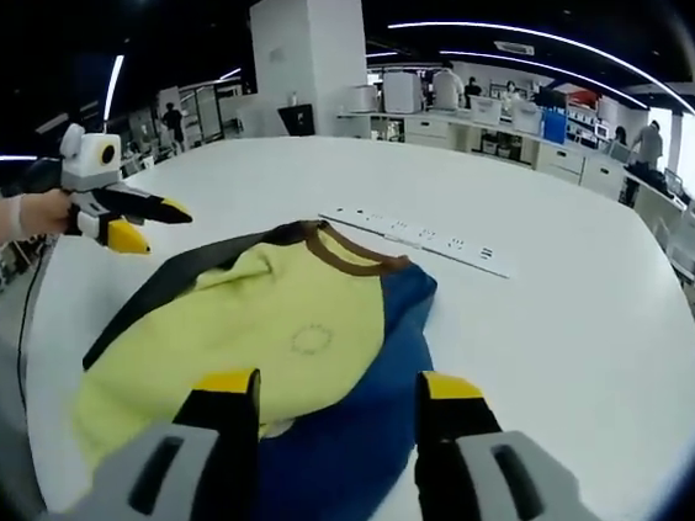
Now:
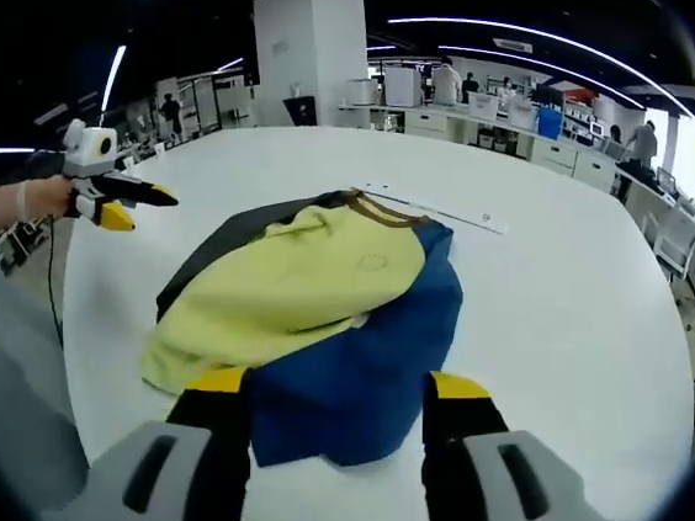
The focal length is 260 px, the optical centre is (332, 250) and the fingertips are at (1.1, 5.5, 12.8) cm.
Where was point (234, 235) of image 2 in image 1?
[168, 285]
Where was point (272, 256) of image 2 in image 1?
[202, 315]
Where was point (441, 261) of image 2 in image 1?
[413, 336]
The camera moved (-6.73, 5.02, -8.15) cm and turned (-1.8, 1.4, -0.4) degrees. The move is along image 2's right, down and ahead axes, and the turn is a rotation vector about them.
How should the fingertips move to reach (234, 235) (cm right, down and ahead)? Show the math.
Match in image 1: (168, 285)
Lens distortion: too large to triangulate
Estimated depth ~ 33.5 cm
Right of the camera ~ -13.3 cm
Down from the camera ~ -2.0 cm
From the fingertips = (right, down, depth) - fingertips = (-13.3, -2.0, 33.5) - (1.1, 5.5, 12.8) = (-14.4, -7.5, 20.7) cm
Would the fingertips close on that exact spot? no
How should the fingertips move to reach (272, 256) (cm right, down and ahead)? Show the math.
Match in image 1: (202, 315)
Lens distortion: too large to triangulate
Estimated depth ~ 30.9 cm
Right of the camera ~ -7.3 cm
Down from the camera ~ 0.8 cm
From the fingertips = (right, down, depth) - fingertips = (-7.3, 0.8, 30.9) - (1.1, 5.5, 12.8) = (-8.4, -4.7, 18.1) cm
Would the fingertips close on that exact spot? no
